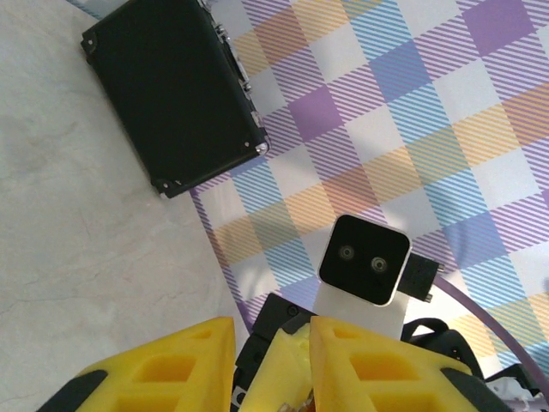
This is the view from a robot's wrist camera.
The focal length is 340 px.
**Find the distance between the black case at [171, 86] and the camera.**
The camera is 20.5 inches from the black case at [171, 86].

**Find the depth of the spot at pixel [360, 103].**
Around 25.9 inches.

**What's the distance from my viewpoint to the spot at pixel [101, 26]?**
Roughly 20.5 inches.

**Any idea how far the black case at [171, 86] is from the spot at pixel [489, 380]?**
approx 22.8 inches

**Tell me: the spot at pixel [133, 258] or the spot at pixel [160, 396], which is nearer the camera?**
The spot at pixel [160, 396], by the look of it.

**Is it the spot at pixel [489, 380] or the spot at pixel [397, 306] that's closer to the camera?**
The spot at pixel [397, 306], I think.

